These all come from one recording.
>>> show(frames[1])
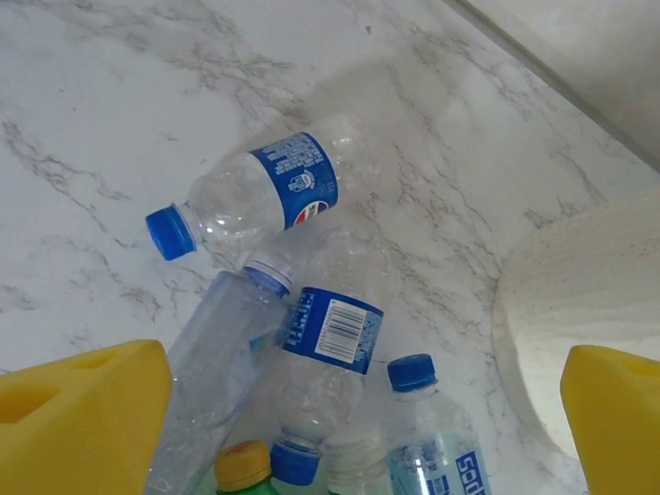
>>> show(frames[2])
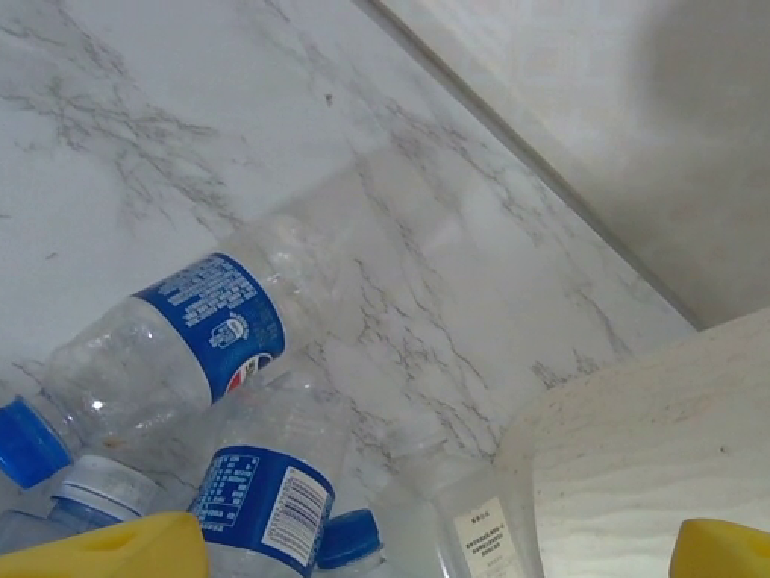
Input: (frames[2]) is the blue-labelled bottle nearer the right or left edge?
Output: left
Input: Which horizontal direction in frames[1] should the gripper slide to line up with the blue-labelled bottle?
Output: right
